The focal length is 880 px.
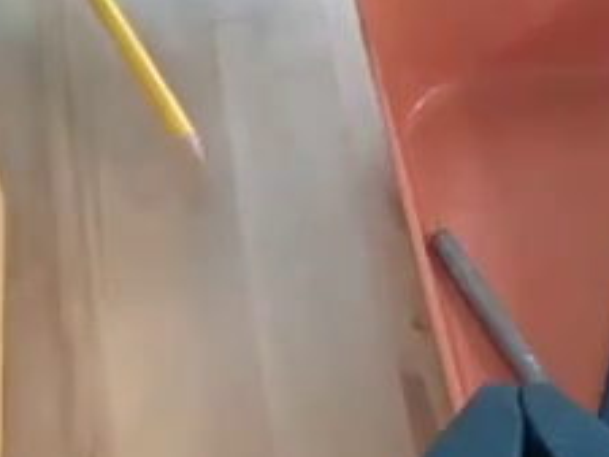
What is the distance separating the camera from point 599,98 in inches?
13.11

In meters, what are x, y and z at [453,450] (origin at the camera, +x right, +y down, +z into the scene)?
(0.014, 0.021, 0.082)

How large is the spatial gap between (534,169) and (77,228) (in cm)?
16.5

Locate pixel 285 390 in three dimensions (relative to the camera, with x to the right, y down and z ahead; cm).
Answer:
(-0.5, 5.3, 28.6)

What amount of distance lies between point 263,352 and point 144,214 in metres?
0.069

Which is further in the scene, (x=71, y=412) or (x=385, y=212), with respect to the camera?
(x=385, y=212)

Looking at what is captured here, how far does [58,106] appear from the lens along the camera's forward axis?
0.348m

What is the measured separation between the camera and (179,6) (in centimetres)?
37.2

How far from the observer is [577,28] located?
325 mm

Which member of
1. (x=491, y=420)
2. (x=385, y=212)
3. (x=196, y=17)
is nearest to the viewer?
(x=491, y=420)

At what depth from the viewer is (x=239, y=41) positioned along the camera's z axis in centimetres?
36.1

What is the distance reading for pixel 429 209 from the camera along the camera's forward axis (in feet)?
1.036

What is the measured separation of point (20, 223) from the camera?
12.70 inches

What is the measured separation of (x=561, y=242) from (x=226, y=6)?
6.63 inches

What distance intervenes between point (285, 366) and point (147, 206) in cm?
7.9

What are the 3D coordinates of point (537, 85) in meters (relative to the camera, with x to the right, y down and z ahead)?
(0.092, -0.056, 0.337)

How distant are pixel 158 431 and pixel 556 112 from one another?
0.186 metres

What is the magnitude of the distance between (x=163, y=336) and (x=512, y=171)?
0.138 m

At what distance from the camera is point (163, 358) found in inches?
11.58

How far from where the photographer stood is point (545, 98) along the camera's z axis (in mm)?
335

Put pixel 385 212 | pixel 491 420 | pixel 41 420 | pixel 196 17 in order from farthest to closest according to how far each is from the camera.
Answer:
pixel 196 17 > pixel 385 212 > pixel 41 420 > pixel 491 420
